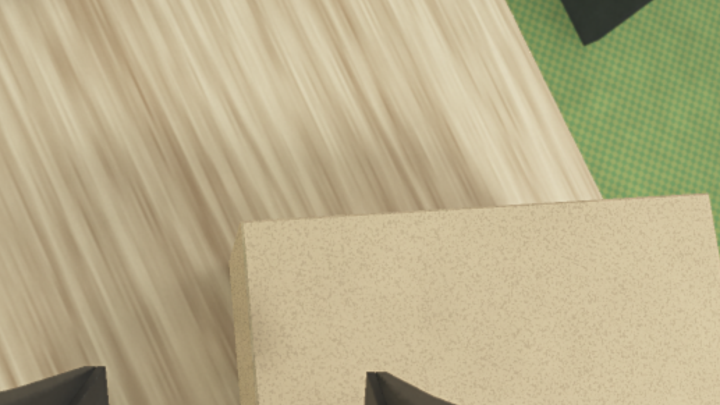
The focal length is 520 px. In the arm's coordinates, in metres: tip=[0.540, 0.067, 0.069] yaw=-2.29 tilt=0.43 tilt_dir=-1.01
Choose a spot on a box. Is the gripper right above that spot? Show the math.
Box: at (524, 350)
Where the gripper would land: (223, 361)
Offset right in the picture ≈ 0.090 m
Offset up in the picture ≈ 0.011 m
Picture right, in the arm's axes = (cos(yaw), sin(yaw)) = (cos(-2.29), sin(-2.29)) = (-0.659, -0.752)
Picture up, in the arm's axes = (-sin(yaw), cos(yaw)) = (0.752, -0.659)
Move = offset right × picture right + offset up × picture up = 0.090 × (-0.659, -0.752) + 0.011 × (0.752, -0.659) = (-0.051, -0.075) m
Target = tip + move = (0.540, 0.067) + (-0.051, -0.075) = (0.489, -0.008) m
Length of the move = √((-0.051)² + (-0.075)²) = 0.091 m
Lined up (within 0.02 m)? 0.091 ≥ 0.02, so no
